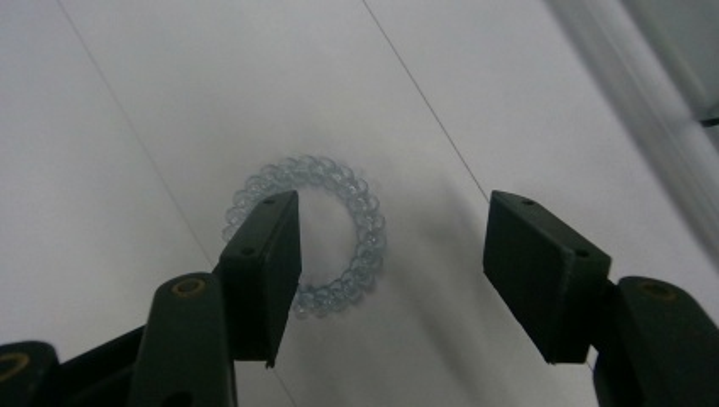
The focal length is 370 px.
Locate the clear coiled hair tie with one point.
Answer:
[309,234]

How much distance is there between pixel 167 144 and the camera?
0.429 ft

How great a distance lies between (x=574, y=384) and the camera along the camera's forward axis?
0.12 metres

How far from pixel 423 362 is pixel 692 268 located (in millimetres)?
92

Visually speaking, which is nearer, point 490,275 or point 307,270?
point 490,275

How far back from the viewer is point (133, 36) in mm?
131

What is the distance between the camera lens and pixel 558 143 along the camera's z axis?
12.1 cm

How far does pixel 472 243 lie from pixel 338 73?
0.240ft

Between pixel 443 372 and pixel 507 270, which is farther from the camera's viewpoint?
pixel 443 372

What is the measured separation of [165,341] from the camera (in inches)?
2.15

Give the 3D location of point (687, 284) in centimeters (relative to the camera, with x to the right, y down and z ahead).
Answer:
(10.6, 2.6, 11.8)

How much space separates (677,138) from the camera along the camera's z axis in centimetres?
11.8

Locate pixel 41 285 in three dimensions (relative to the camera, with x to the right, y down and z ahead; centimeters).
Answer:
(-11.7, 3.1, 13.5)

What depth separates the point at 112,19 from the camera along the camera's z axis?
132 mm

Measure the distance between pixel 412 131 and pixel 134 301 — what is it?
0.381 ft

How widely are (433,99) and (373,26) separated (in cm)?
3.2

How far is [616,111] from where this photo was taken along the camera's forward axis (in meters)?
0.12
